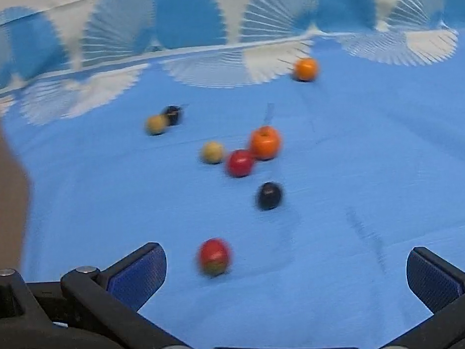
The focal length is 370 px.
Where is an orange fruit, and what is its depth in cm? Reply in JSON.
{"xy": [264, 142], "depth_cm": 43.0}
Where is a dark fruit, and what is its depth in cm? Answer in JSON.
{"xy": [269, 196], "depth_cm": 37.2}
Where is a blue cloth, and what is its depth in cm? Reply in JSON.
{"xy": [439, 176], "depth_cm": 39.9}
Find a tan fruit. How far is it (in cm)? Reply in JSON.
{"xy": [211, 152], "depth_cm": 42.9}
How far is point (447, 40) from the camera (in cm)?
66.7
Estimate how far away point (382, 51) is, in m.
0.63
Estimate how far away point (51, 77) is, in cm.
59.3
